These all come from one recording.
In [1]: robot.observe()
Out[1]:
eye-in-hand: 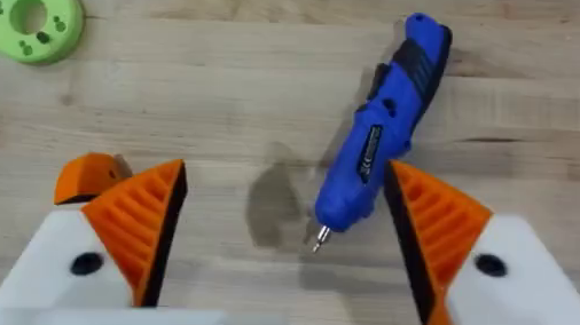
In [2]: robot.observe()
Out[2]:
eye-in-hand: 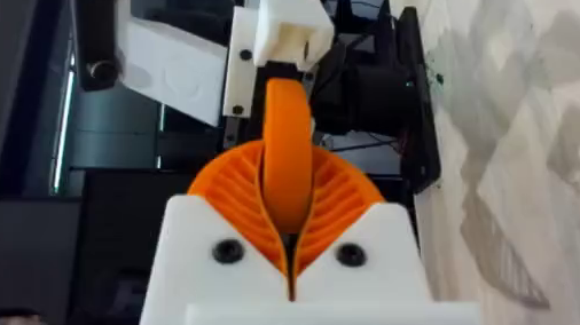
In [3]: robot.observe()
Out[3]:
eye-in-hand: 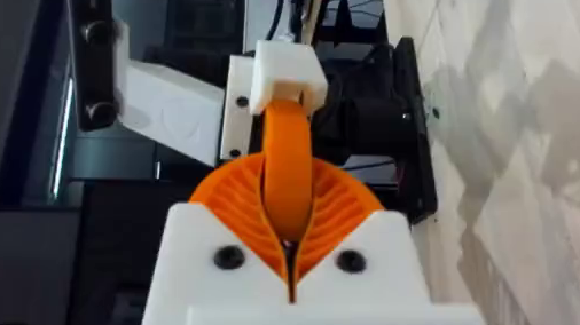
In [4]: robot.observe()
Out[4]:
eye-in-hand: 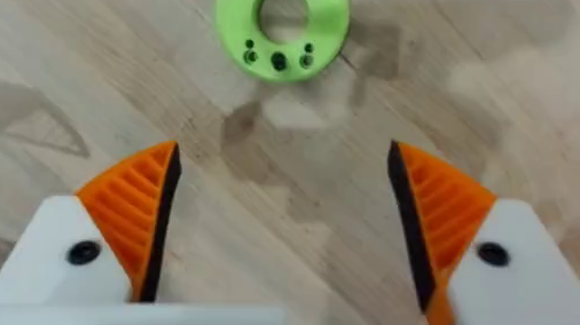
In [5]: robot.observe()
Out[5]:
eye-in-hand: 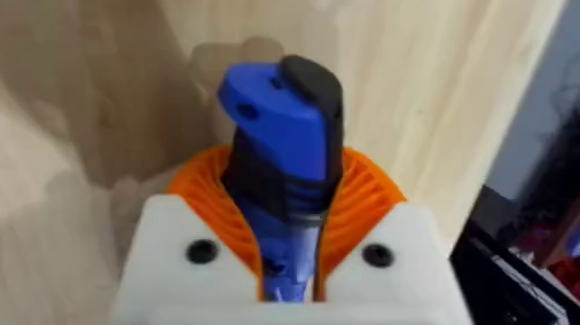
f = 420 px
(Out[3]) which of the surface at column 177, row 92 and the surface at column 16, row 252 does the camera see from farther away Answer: the surface at column 16, row 252
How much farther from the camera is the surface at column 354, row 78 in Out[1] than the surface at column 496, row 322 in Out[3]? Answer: 3.4 in
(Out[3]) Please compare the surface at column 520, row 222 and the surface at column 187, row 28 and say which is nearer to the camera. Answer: the surface at column 520, row 222
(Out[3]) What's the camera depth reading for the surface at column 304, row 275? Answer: around 5.6 in
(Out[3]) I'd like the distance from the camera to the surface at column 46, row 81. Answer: around 77.5 in
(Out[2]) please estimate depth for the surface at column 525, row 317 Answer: around 11.1 in
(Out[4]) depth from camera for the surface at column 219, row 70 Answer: around 12.1 in
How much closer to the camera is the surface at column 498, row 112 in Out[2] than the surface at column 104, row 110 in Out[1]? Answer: 3.7 in
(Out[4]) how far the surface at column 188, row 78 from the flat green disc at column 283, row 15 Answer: around 3.3 in
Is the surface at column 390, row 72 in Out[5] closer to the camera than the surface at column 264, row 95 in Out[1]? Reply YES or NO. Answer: YES
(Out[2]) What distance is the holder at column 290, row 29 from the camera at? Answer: around 8.7 in
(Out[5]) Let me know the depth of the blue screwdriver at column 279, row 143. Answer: around 6.1 in
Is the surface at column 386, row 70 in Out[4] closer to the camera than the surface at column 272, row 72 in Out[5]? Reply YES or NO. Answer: NO
